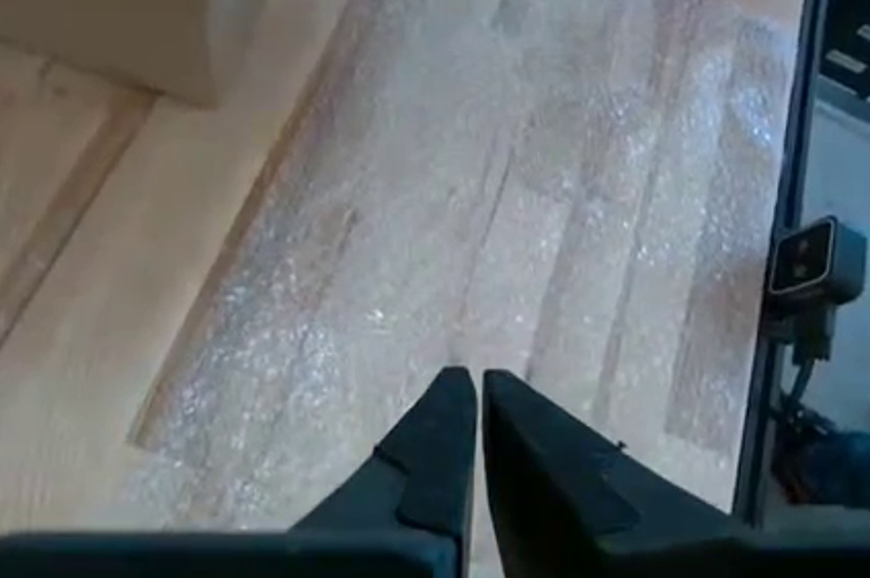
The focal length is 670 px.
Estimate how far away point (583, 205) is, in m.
0.415
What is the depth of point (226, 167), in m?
0.369
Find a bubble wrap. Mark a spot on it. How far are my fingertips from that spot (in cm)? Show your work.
Where the fingertips would meet: at (483, 405), depth: about 11.0 cm
Bubble wrap: at (513, 222), depth: about 40.0 cm
Ahead = object depth - fingertip depth = 40.0 - 11.0 = 29.0 cm
Right of the fingertips: about 4.5 cm
Down from the fingertips: about -5.9 cm
Straight-line distance = sqrt(ahead^2 + right^2 + down^2) = sqrt(29.0^2 + 4.5^2 + (-5.9)^2) = 29.9 cm
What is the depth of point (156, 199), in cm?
35.3
